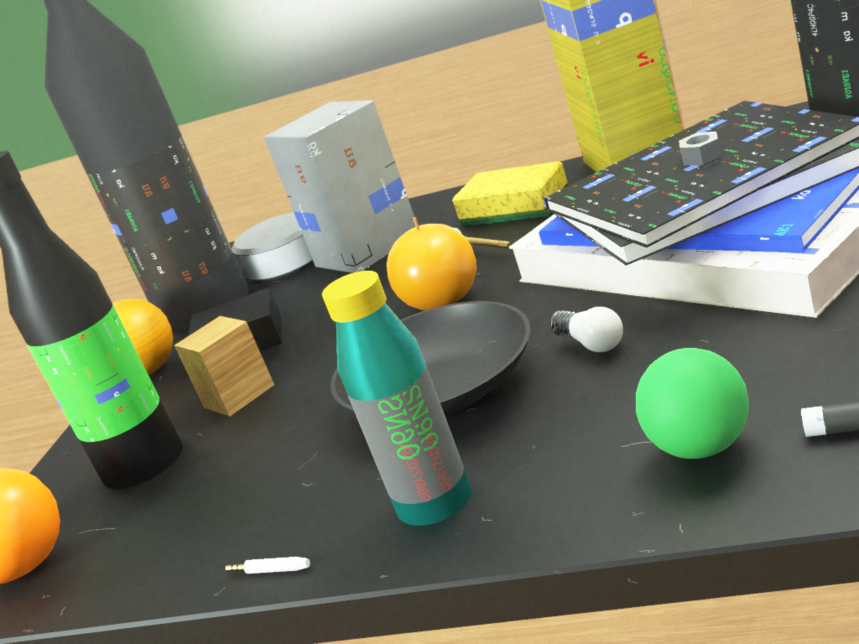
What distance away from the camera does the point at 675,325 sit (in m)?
0.69

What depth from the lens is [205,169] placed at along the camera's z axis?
4545mm

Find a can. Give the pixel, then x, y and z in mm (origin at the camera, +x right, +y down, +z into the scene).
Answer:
(272, 249), at (-144, -66, 978)

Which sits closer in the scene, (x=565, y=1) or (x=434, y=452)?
(x=434, y=452)

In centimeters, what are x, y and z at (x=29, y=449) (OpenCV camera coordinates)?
(-96.1, 30.6, 257.5)

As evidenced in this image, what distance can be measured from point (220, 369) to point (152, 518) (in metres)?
0.13

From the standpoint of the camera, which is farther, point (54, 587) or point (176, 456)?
point (176, 456)

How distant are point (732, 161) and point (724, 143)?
1.49 inches

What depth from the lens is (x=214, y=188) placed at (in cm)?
422.0

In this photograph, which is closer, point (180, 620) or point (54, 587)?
point (180, 620)

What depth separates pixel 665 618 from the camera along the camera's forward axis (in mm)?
1431

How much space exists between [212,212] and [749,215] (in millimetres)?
477

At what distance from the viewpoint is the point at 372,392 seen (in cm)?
54.5

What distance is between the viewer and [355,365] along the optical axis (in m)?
0.54

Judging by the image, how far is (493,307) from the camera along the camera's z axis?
73.3cm

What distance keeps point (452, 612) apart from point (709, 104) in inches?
114.89

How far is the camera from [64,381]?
0.69 meters

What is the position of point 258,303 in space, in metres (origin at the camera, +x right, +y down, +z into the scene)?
(-0.139, -0.015, 0.875)

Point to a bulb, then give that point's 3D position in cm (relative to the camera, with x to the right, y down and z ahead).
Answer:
(590, 328), at (10.0, 0.4, 66.9)
